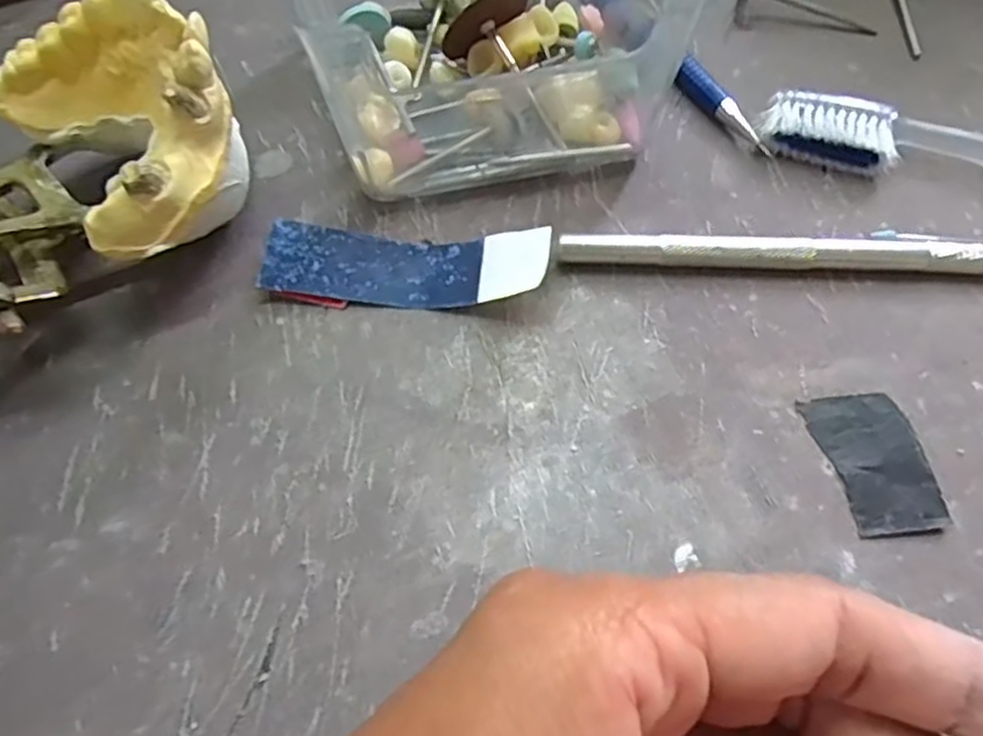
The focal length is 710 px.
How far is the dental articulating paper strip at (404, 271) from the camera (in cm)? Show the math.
Edge pixels: (262, 263), (547, 269)
Real size ≈ 7.4 cm
Size in pixels = √((547 - 262)² + (269 - 263)²) = 285 px
Distance = focal length × real size / size in pixels = 710 × 7.4 / 285 = 18.4 cm
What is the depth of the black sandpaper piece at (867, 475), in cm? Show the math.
Edge pixels: (843, 395), (911, 534)
Real size ≈ 3.6 cm
Size in pixels = √((911 - 843)² + (534 - 395)²) = 155 px
Distance = focal length × real size / size in pixels = 710 × 3.6 / 155 = 16.5 cm
